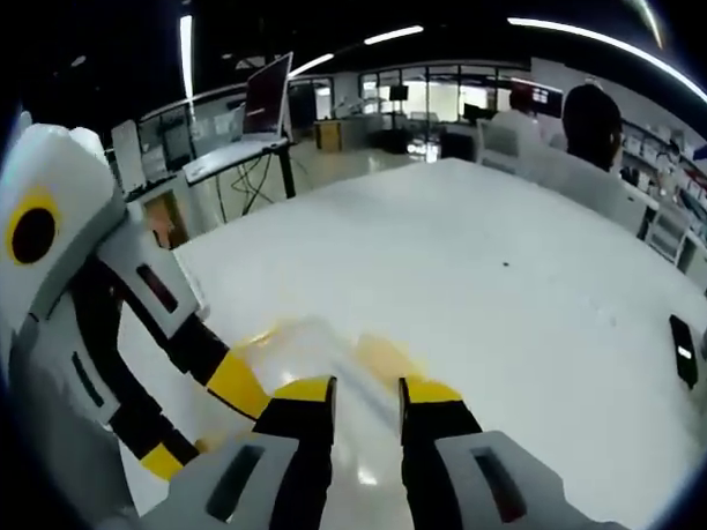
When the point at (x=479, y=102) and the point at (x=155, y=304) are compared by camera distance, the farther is the point at (x=479, y=102).
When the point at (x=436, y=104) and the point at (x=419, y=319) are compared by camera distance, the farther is the point at (x=436, y=104).
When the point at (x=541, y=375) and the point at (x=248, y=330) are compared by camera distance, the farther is the point at (x=248, y=330).
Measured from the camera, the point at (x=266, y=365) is 8.8 inches away.
